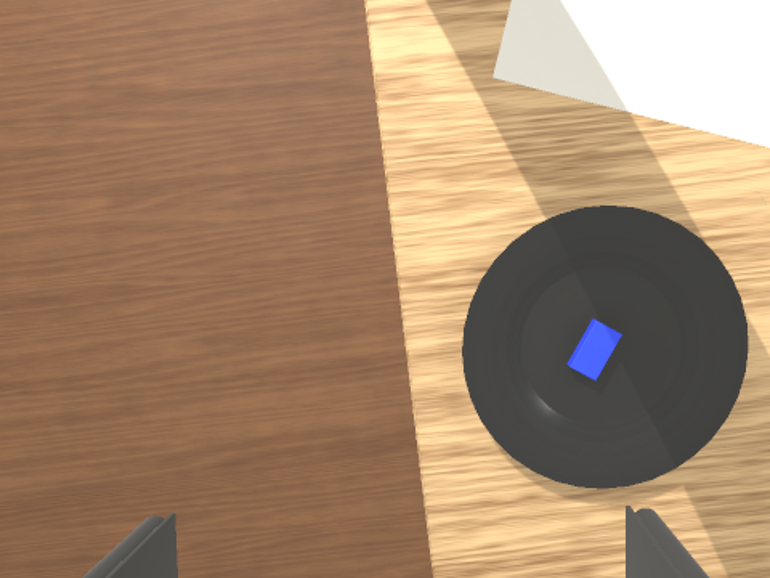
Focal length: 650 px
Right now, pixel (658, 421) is 35.4 cm from the gripper tips.
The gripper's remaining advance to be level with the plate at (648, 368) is 31.3 cm.
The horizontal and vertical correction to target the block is 11.4 cm to the right and 0.1 cm up.
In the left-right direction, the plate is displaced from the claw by 15.6 cm to the right.
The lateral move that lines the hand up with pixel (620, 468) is 13.5 cm to the right.
